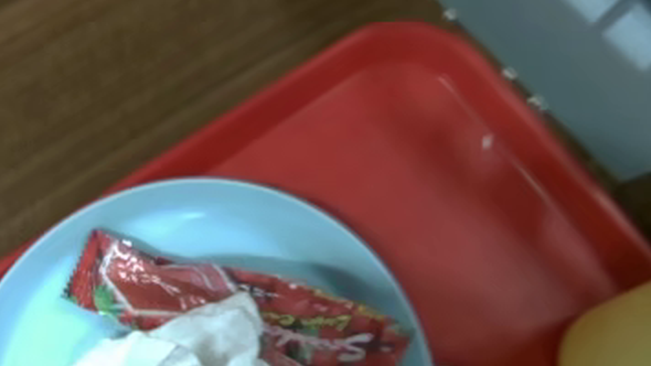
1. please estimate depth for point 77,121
27.1 centimetres, roughly.
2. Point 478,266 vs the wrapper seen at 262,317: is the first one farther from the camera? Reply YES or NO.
YES
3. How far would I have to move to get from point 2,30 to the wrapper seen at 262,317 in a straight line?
I get 18.7 centimetres.
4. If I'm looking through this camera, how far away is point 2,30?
27.8 centimetres.
